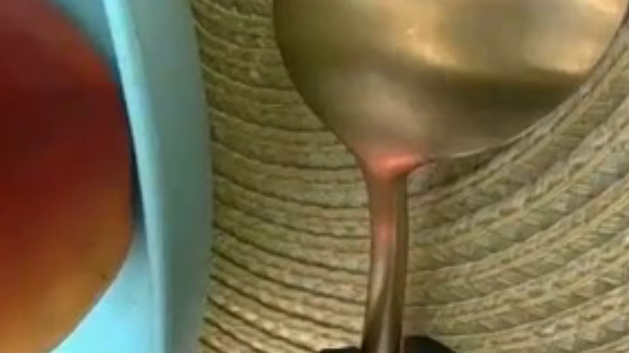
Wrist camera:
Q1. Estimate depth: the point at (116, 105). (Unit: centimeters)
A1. Maybe 10.6 cm.

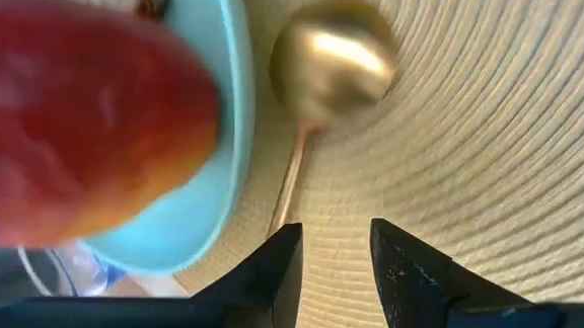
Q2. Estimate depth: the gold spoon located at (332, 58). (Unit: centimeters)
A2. Maybe 10.8 cm.

